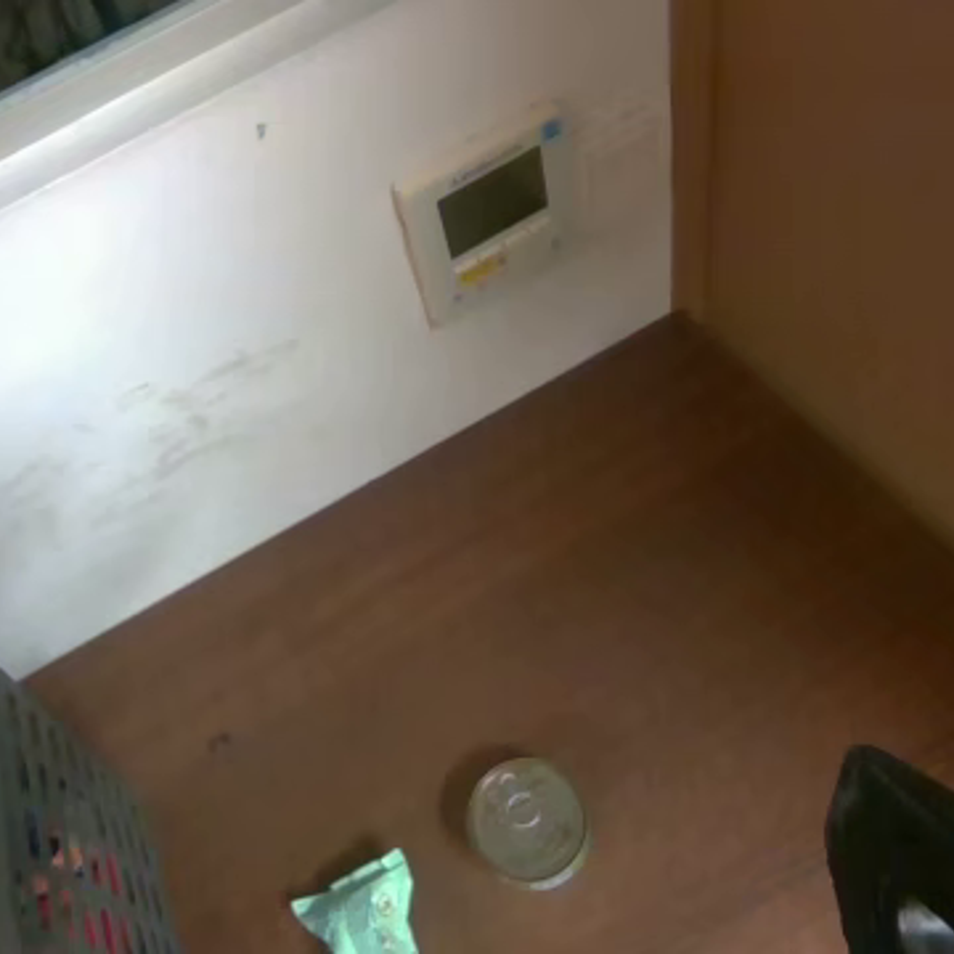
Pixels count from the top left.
**Question:** I'd like to know the width of the can near <528, 836>.
**Answer:** 7.7 centimeters

**Question:** I want to know how far the can near <528, 836> is from the camera.
**Answer:** 52.9 centimeters

